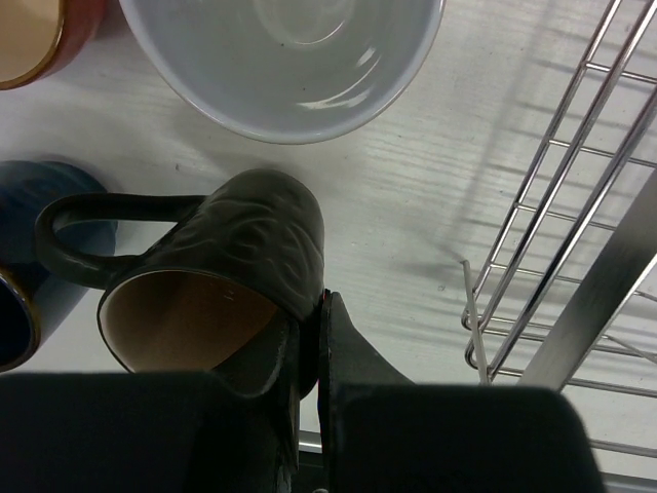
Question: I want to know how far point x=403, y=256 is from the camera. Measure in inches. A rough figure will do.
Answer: Roughly 9 inches.

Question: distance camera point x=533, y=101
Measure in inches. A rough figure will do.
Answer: Around 7 inches.

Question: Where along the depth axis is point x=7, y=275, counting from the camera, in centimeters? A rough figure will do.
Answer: Somewhere near 13 centimeters.

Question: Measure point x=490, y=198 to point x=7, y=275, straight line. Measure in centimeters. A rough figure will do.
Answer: Best guess: 20 centimeters.

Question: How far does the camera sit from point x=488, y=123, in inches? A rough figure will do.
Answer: Looks like 7 inches.

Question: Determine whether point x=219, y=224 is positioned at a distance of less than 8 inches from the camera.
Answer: Yep

